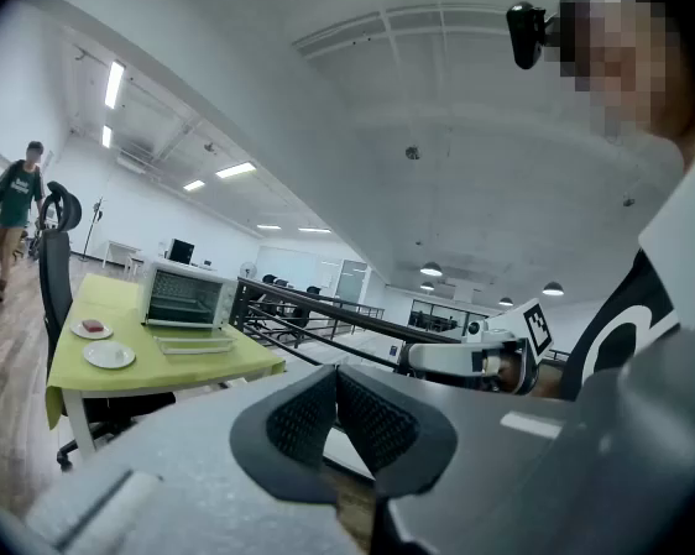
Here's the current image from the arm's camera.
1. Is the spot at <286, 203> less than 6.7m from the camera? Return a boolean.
true
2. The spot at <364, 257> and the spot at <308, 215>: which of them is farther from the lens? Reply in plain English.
The spot at <308, 215>.
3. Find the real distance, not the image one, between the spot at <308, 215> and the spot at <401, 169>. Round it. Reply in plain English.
Around 3.4m.
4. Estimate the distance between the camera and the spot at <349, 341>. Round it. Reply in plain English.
It's about 4.5m away.
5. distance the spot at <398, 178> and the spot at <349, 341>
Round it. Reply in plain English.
Around 3.7m.
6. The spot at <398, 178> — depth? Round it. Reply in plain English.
3.1m from the camera.
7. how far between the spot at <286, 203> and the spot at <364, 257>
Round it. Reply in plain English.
Straight line: 2.8m.
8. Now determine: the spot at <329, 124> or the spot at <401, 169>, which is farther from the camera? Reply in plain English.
The spot at <401, 169> lies farther out.
